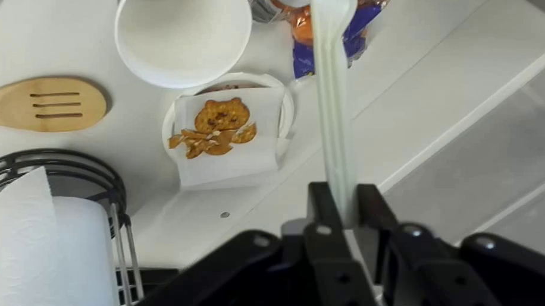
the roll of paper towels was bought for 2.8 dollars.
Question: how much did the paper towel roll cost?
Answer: the paper towel roll cost 2.8 dollars.

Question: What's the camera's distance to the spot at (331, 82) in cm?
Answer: 17.8 centimetres

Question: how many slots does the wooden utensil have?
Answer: three slots

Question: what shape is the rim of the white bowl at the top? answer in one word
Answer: round

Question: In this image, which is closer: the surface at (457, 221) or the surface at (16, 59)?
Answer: the surface at (16, 59)

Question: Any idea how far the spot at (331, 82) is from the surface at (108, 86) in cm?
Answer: 29.9 centimetres

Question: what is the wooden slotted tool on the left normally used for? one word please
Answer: cooking

